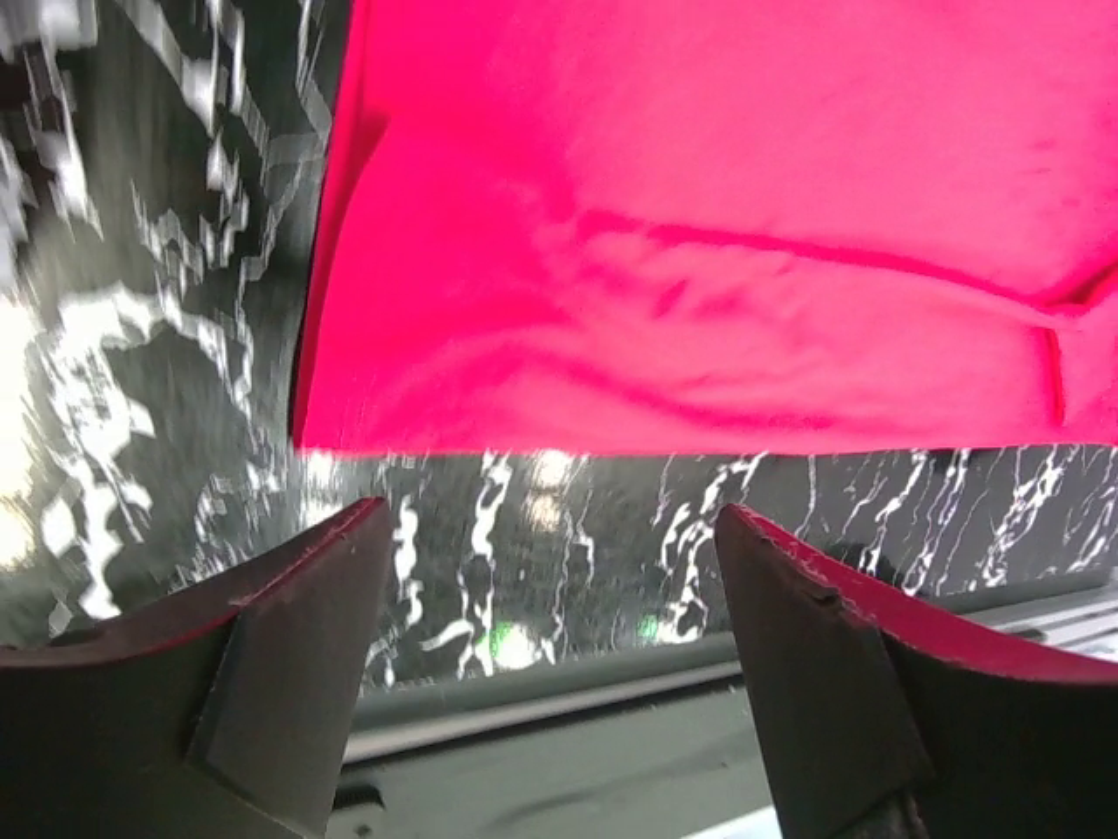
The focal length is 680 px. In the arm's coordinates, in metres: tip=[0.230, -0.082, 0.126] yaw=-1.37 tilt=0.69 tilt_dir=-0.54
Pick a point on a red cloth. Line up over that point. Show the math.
Red cloth: at (634, 226)
Where the gripper would land: (402, 375)
Gap right in the image ~ 0.099 m
Gap up in the image ~ 0.048 m
Image right, in the arm's axes = (cos(yaw), sin(yaw)) = (cos(-1.37), sin(-1.37)) = (0.199, -0.980)
Image up, in the arm's axes = (-sin(yaw), cos(yaw)) = (0.980, 0.199)
Move = gap right * image right + gap up * image up = 0.099 * (0.199, -0.980) + 0.048 * (0.980, 0.199) = (0.067, -0.087) m
Goal = tip + move = (0.230, -0.082) + (0.067, -0.087) = (0.297, -0.169) m
Length of the move = sqrt(0.067**2 + (-0.087)**2) = 0.110 m
Lined up before the move (within 0.02 m)? 0.110 >= 0.02, so no
